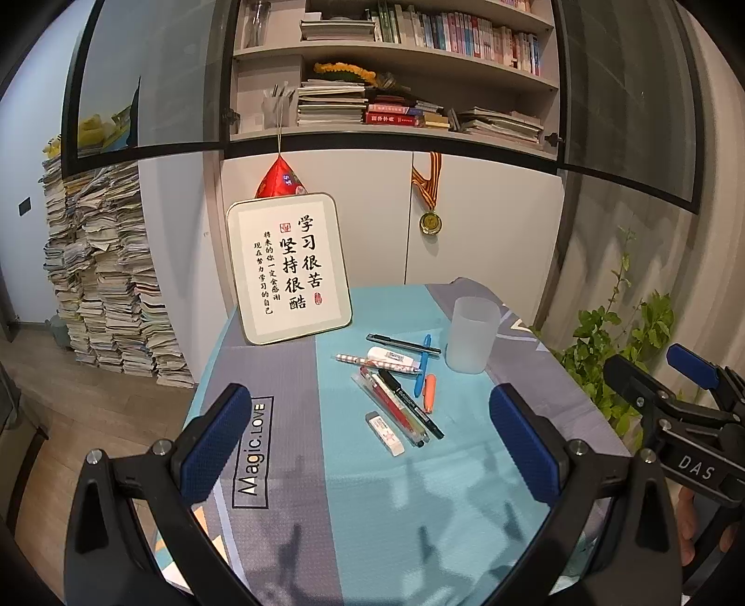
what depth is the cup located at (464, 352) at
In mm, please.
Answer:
388 mm
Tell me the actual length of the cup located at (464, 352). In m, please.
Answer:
0.114 m
